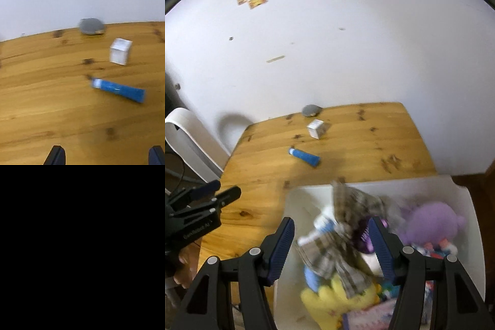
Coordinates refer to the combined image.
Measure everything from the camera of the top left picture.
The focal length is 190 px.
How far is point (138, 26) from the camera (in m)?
0.51
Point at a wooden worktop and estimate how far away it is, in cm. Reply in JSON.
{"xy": [31, 142], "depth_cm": 28.3}
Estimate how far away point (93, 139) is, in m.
0.29
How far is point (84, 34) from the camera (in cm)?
47.0
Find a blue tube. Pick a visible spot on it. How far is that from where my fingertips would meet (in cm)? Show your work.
Where the fingertips would meet: pixel (106, 151), depth ≈ 13.1 cm
Blue tube: pixel (118, 88), depth ≈ 34.2 cm
Forward = object depth − fingertip depth = 34.2 − 13.1 = 21.1 cm
Right of the fingertips ≈ 2.3 cm
Down from the fingertips ≈ -5.9 cm
Total distance = √(forward² + right² + down²) = √(21.1² + 2.3² + (-5.9)²) = 22.0 cm
